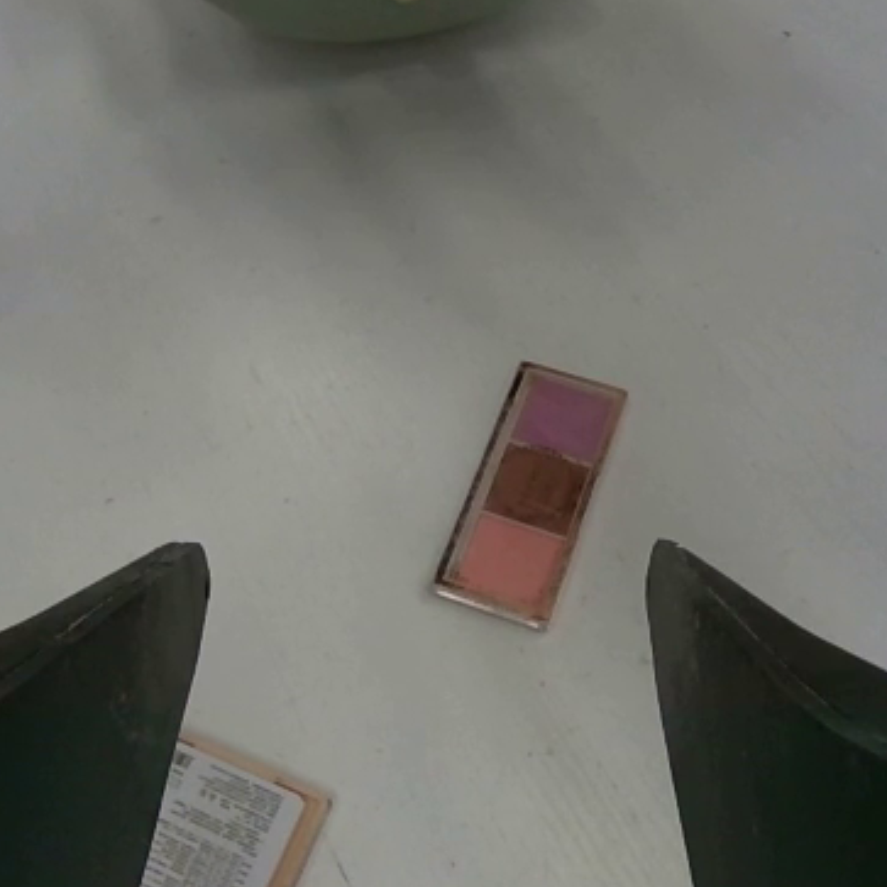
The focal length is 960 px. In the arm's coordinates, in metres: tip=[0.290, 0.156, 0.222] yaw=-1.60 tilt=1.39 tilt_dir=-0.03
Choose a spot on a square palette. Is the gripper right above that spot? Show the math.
Square palette: pixel (516, 533)
Spot straight below the gripper: (453, 800)
Gap right in the image: about 0.023 m
Gap up in the image: about 0.097 m
Image right, in the arm's axes = (cos(yaw), sin(yaw)) = (cos(-1.60), sin(-1.60)) = (-0.029, -1.000)
Image up, in the arm's axes = (-sin(yaw), cos(yaw)) = (1.000, -0.029)
Move = gap right * image right + gap up * image up = 0.023 * (-0.029, -1.000) + 0.097 * (1.000, -0.029) = (0.096, -0.026) m
Target = tip + move = (0.290, 0.156) + (0.096, -0.026) = (0.386, 0.130) m
Distance to move = sqrt(0.096^2 + (-0.026)^2) = 0.099 m
Lined up (within 0.02 m)? 0.099 >= 0.02, so no
